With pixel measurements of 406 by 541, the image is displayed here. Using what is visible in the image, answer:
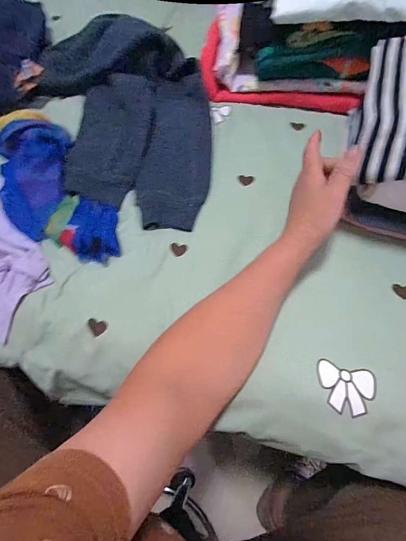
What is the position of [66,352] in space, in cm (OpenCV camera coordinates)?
(-16.9, 10.1, 38.1)

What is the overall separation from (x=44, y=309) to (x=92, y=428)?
0.204 metres

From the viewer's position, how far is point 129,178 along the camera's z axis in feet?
1.613

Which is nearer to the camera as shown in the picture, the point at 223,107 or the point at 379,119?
the point at 379,119

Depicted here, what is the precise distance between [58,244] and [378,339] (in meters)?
0.438

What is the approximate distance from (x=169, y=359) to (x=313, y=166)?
0.925ft

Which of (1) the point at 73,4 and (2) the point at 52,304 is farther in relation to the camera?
(1) the point at 73,4

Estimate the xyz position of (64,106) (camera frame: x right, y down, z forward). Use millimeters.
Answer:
(-258, -305, 568)

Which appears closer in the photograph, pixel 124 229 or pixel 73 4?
pixel 124 229

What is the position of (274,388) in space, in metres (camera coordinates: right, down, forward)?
(0.083, 0.137, 0.356)

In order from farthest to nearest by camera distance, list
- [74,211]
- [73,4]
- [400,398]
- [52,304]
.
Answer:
1. [73,4]
2. [74,211]
3. [52,304]
4. [400,398]

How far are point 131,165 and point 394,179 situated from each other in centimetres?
37.0

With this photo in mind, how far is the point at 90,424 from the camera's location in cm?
25.2

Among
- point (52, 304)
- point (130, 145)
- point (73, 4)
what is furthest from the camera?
point (73, 4)

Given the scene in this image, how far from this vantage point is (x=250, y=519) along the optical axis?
0.678 meters

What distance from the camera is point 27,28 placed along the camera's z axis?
0.646 metres

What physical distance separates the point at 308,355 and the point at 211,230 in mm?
214

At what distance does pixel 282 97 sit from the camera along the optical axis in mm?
541

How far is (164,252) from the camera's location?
437 mm

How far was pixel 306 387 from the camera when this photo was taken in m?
0.347

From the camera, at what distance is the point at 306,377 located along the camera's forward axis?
35.0 cm

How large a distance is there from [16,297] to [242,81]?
506 millimetres

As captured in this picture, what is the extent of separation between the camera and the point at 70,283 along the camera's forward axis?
41.5 centimetres
